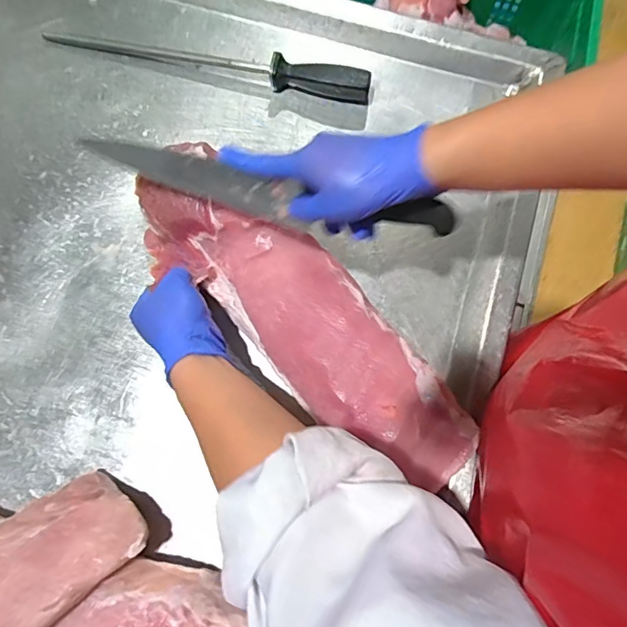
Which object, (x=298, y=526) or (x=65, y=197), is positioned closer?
(x=298, y=526)

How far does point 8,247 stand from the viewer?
0.566 meters

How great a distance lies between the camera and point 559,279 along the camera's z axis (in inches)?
54.59

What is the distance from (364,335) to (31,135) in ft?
1.567

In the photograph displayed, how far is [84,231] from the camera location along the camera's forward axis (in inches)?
22.55

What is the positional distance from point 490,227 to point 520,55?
22.8cm

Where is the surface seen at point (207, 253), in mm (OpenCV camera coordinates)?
(-114, -64, 521)

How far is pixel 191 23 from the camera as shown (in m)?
0.627

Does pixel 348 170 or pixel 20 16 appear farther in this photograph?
pixel 20 16

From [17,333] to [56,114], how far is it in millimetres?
274

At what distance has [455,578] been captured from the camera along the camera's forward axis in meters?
0.256

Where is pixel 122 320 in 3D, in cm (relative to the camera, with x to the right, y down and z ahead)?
(-21.7, 0.7, 55.2)

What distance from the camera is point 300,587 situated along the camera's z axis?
26.7 cm

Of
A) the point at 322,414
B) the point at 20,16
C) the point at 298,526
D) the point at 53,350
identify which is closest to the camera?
the point at 298,526

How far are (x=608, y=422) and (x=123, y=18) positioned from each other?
694 mm

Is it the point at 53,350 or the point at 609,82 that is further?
the point at 53,350

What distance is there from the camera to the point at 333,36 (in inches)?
24.22

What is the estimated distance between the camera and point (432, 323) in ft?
1.795

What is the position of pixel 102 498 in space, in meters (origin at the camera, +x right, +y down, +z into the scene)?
(-0.202, 0.177, 0.463)

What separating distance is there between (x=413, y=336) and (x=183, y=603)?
34.8 cm

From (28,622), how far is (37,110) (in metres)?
0.556

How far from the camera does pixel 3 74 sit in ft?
2.007

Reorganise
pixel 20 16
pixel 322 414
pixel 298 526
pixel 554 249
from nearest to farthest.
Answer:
pixel 298 526 → pixel 322 414 → pixel 20 16 → pixel 554 249
